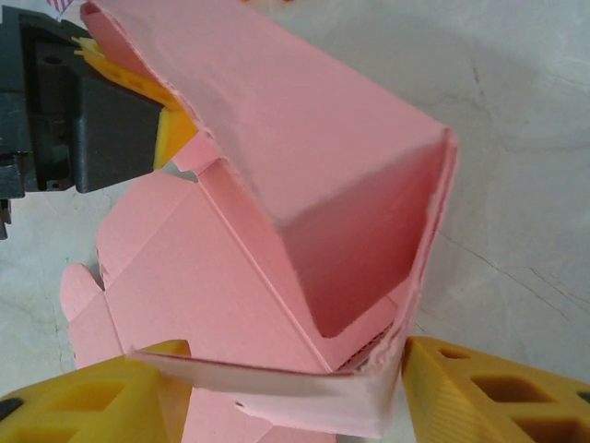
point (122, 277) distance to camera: 24.5 cm
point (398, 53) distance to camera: 19.6 cm
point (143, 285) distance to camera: 23.2 cm
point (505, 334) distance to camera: 13.1 cm
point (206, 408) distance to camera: 18.0 cm
